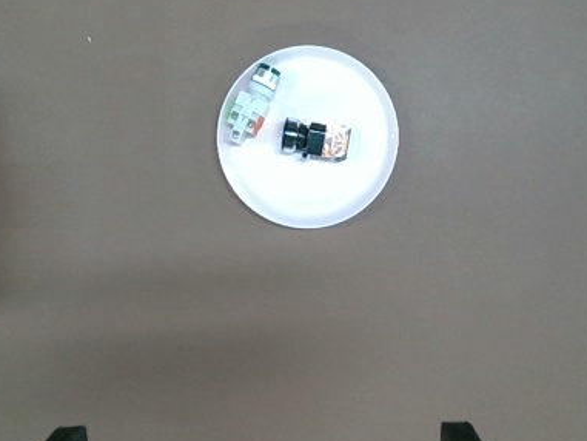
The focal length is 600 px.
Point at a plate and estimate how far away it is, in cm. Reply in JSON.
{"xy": [316, 196], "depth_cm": 62.5}
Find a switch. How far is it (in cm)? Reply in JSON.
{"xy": [318, 141], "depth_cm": 59.6}
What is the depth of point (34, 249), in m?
0.642
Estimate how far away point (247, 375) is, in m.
0.645
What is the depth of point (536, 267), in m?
0.625
